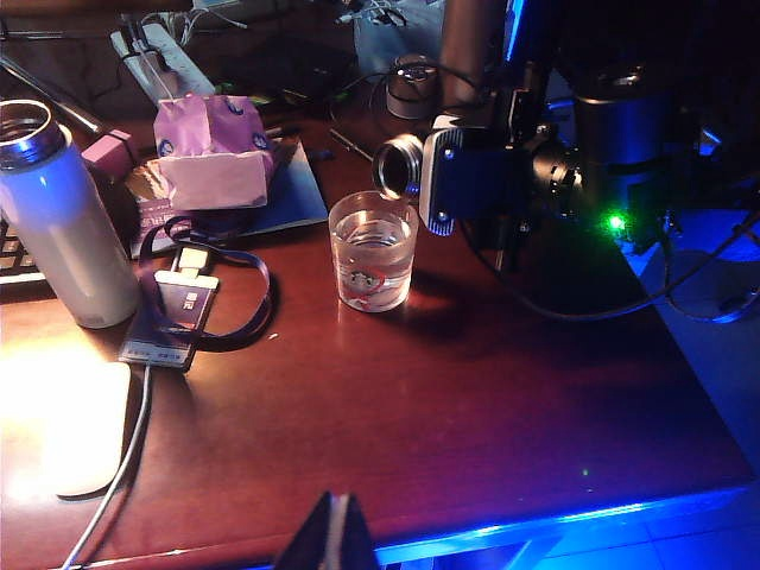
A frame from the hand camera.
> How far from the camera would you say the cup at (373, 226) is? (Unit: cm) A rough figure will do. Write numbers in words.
Forty-nine centimetres
